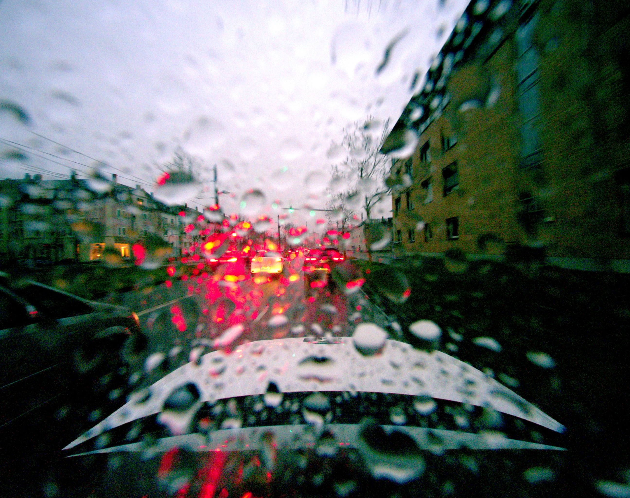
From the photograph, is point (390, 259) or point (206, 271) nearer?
point (206, 271)

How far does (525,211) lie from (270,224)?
45.8 m

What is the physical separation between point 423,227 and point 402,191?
29.0 feet

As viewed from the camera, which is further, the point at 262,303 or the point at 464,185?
the point at 464,185

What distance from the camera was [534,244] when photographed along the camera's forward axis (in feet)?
35.0

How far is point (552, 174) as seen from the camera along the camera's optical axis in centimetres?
951

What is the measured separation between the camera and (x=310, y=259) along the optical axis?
9666 mm

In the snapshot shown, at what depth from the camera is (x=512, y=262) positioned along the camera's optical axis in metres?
11.6

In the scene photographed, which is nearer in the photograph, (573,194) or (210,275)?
(573,194)

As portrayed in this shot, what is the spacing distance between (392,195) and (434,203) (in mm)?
7425

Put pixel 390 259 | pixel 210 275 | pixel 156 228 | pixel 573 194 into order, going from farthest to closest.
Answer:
pixel 156 228 → pixel 390 259 → pixel 210 275 → pixel 573 194

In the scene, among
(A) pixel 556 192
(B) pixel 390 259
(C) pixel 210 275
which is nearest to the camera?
(A) pixel 556 192

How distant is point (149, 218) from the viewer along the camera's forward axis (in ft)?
181

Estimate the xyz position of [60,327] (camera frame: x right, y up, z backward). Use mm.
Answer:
(-2271, -693, -2066)

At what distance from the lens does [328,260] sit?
9697 millimetres

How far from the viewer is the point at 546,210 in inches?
388

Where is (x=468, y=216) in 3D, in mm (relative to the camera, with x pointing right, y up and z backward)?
(9493, 1971, -15050)

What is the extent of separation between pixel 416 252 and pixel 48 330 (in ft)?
80.6

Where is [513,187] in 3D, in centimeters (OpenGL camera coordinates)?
(945, 287, -1147)

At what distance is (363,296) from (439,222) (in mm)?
14055

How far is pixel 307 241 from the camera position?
9678 millimetres

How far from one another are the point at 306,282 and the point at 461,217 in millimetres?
12253

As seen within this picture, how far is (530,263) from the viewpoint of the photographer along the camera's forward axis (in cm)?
1041
